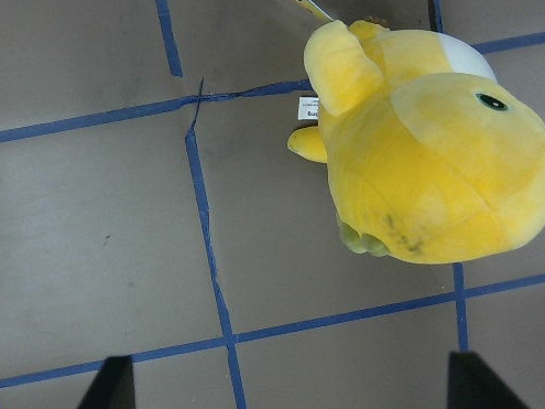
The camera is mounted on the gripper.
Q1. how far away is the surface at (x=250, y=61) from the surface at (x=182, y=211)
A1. 15.0 cm

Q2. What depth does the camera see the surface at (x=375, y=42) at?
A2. 37.4 cm

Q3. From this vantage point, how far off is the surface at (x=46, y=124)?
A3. 44.0 cm

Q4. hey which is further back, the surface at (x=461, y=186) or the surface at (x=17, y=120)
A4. the surface at (x=17, y=120)

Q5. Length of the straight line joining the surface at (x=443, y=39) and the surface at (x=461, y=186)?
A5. 16.8 cm

